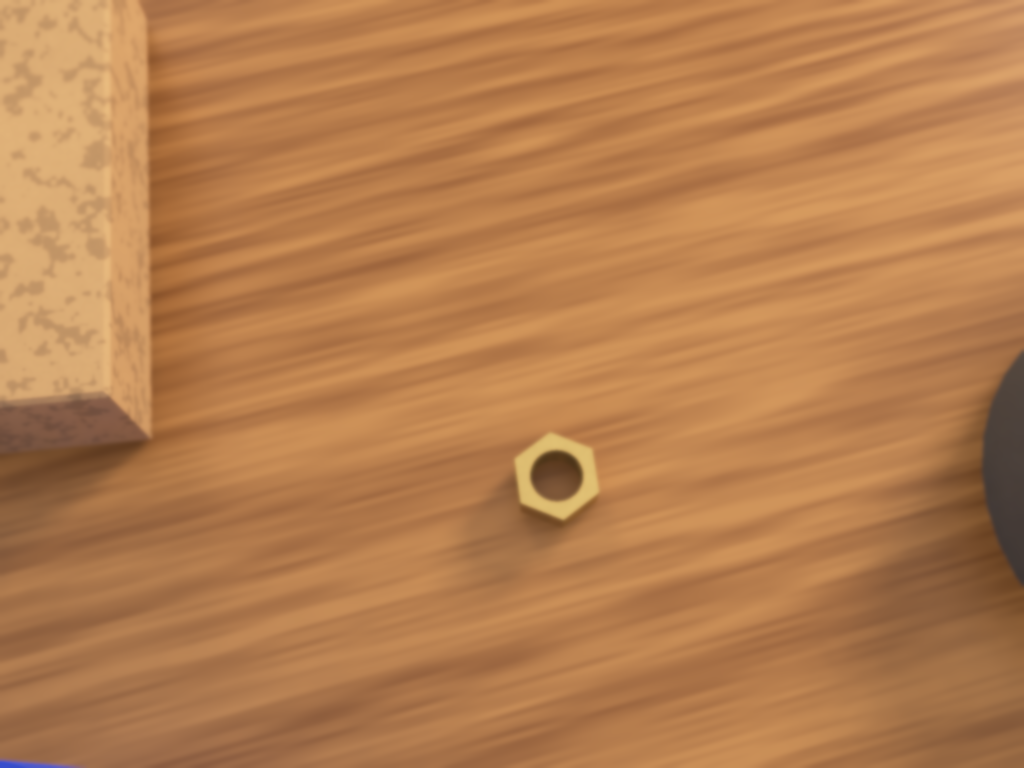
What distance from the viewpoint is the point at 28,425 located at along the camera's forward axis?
19.6 centimetres

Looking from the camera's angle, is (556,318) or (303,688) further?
(556,318)

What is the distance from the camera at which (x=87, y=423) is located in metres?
0.20

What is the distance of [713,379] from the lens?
21.4 cm

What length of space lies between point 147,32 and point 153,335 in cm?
6.2

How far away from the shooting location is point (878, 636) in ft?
0.66

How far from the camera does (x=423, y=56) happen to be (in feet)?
0.77

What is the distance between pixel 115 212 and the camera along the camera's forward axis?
0.20 m

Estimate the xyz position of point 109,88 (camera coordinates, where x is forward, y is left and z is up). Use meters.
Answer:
(0.205, 0.067, 0.049)

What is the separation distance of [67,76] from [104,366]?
2.05 inches

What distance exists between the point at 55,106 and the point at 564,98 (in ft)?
0.29

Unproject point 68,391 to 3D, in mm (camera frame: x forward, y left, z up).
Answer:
(187, 67, -1)

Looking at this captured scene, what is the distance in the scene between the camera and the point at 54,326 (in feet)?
0.62

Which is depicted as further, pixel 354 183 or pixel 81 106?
pixel 354 183

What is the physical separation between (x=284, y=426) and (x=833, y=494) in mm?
93

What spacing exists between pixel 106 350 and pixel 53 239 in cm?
2.1

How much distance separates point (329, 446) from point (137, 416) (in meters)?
0.03

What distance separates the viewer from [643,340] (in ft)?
0.71

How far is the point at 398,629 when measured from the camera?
200mm

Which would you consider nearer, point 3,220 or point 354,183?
point 3,220

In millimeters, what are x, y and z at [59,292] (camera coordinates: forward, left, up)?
(192, 70, 14)
